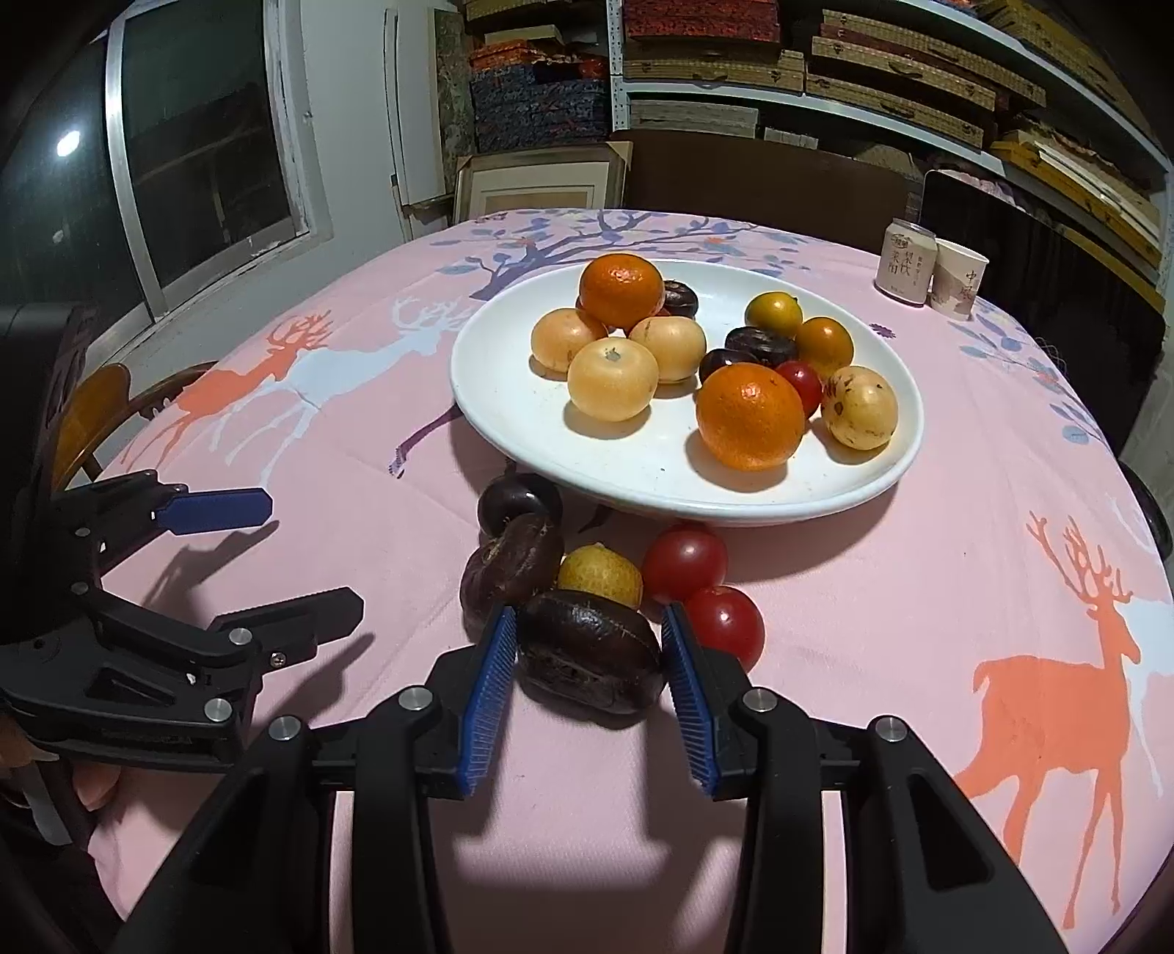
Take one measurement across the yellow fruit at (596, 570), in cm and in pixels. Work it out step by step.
Real size ≈ 2.6 cm
Endpoints: (563, 561), (642, 583)
Size in pixels = √((642 − 563)² + (583 − 561)²) = 82 px
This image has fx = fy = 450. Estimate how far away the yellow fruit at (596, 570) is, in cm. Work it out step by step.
Depth = focal length × real size / size in pixels = 450 × 2.6 / 82 = 14.3 cm
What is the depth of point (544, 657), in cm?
11.8
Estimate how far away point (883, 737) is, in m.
0.062
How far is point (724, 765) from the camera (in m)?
0.065
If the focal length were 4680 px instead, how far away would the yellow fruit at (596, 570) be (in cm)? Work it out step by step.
Depth = focal length × real size / size in pixels = 4680 × 2.6 / 82 = 148.4 cm
